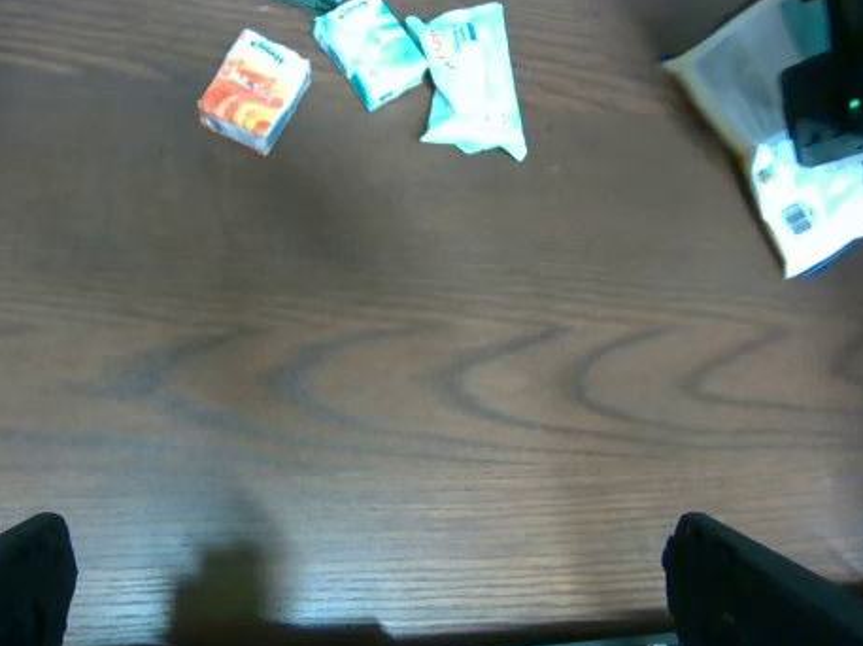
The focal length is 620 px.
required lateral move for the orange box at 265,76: left
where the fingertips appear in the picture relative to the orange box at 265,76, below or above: below
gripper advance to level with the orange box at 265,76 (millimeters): 385
